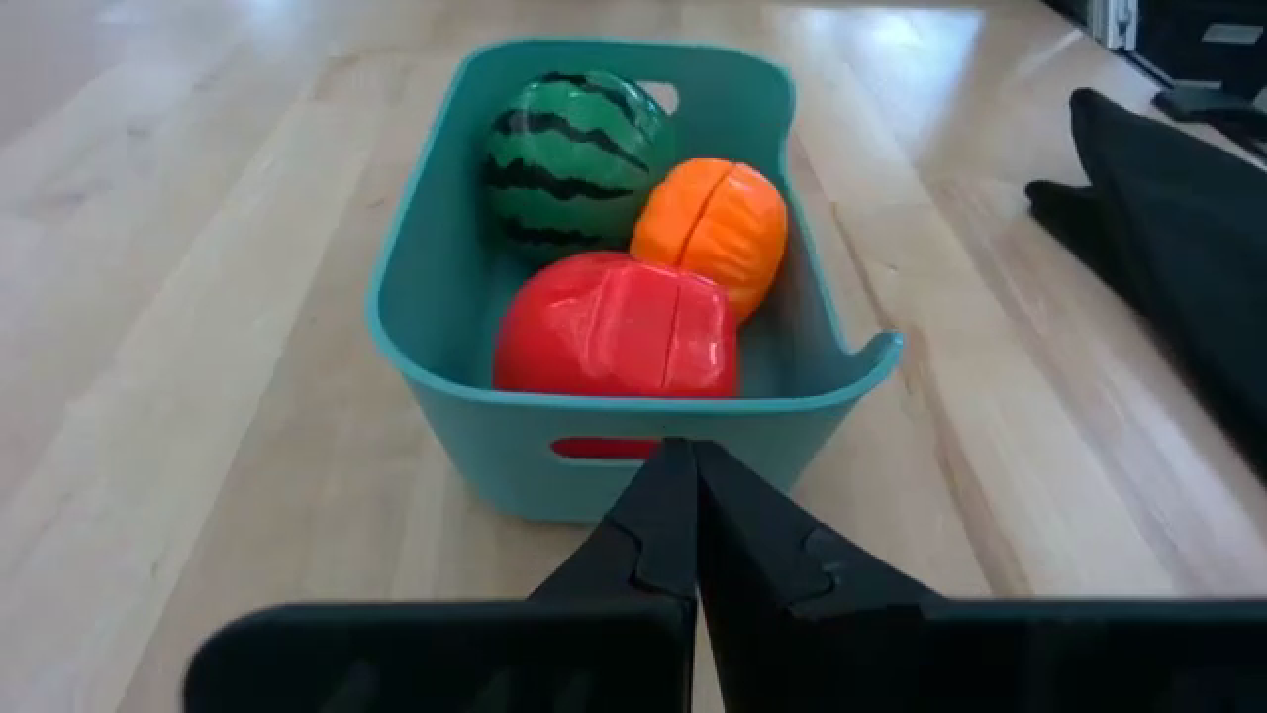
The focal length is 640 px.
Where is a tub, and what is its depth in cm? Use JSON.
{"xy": [495, 446], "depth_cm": 12.2}
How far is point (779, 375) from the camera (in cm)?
17.8
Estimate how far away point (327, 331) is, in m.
0.194
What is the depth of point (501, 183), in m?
0.185
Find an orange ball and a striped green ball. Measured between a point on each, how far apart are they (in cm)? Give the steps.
Orange ball: pixel (717, 228), depth ≈ 16.2 cm
Striped green ball: pixel (571, 155), depth ≈ 17.7 cm
Offset in the image plane ≈ 4.5 cm
Depth offset = 17.7 − 16.2 = 1.5 cm
Distance = √(offset in the image plane² + depth offset²) = √(4.5² + 1.5²) = 4.7 cm
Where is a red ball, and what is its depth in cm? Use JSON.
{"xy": [618, 327], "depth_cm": 13.2}
